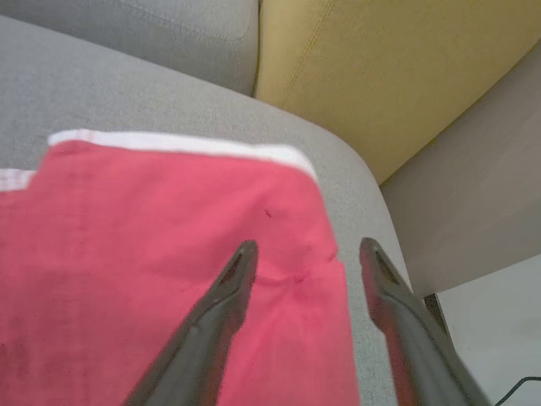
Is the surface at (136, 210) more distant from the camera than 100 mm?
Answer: Yes.
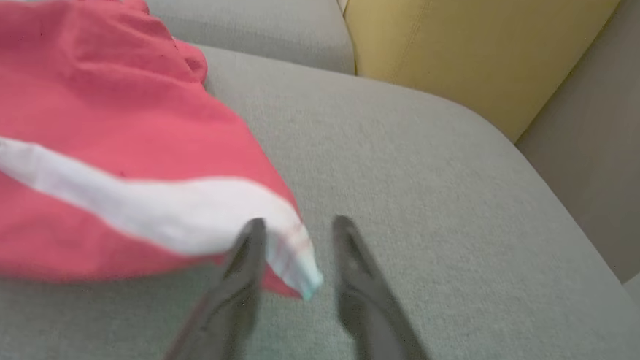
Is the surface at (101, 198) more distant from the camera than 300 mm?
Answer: No.
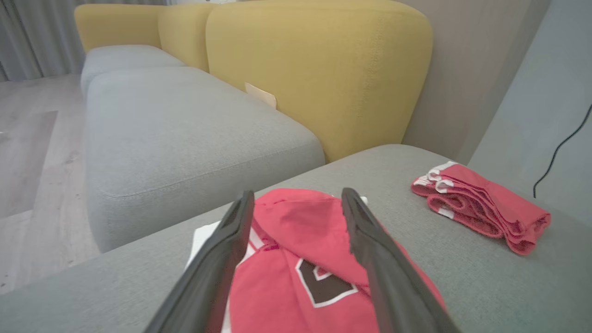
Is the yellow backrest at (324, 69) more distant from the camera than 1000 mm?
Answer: No.
